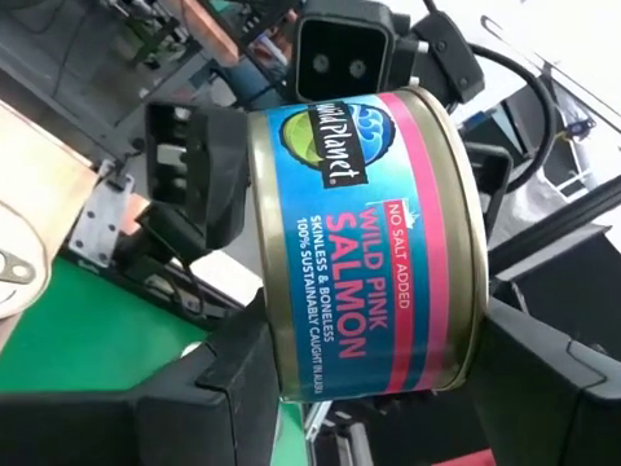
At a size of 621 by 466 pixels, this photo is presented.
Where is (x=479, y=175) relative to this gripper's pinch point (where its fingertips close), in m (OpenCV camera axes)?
(0.074, -0.051, 0.109)

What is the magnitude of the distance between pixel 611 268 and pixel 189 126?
8.153 ft

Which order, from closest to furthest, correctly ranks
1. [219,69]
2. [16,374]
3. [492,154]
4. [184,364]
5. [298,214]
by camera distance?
[184,364]
[298,214]
[492,154]
[16,374]
[219,69]

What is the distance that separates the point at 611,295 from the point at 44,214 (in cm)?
236.2

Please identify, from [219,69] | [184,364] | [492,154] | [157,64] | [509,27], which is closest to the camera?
[184,364]

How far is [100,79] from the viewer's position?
80.46 inches

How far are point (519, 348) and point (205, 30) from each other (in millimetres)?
1715

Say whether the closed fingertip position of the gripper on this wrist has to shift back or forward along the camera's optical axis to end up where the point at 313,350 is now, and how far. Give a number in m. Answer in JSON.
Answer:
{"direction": "back", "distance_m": 0.021}

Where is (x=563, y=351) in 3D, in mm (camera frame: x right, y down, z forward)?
(42, 20, 67)

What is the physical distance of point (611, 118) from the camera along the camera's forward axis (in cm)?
315.6

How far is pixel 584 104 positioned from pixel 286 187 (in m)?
4.109

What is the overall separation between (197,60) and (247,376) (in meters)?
1.803

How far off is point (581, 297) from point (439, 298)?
2.412 metres

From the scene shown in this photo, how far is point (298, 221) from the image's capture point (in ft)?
0.285

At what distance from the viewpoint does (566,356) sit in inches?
2.57

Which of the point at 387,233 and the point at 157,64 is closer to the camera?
the point at 387,233

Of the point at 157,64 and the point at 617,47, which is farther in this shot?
the point at 617,47

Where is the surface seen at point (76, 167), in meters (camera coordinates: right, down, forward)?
(-0.210, -0.059, 0.388)

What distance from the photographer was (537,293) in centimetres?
221.8

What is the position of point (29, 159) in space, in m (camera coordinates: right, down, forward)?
(-0.228, -0.059, 0.350)

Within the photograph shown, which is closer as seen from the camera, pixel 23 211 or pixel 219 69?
pixel 23 211

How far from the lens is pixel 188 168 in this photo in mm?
216

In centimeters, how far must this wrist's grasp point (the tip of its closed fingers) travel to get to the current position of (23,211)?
31.6

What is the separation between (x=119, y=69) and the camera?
2275 millimetres

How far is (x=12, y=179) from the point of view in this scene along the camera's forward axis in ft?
1.076

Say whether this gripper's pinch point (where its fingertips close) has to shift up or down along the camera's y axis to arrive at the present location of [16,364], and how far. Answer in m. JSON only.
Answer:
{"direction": "down", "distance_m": 0.102}

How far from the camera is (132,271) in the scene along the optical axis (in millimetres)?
541
